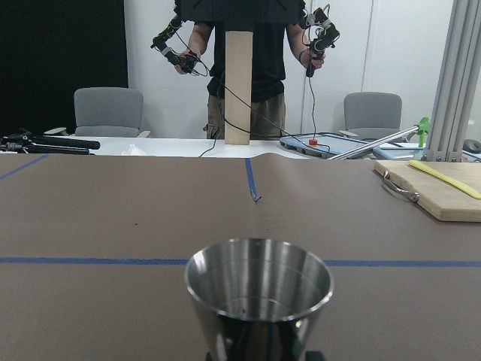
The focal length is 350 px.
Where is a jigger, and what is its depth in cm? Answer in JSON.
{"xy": [259, 292], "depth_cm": 13.9}
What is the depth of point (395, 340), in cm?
24.7
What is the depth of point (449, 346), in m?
0.242
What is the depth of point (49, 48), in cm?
224.3
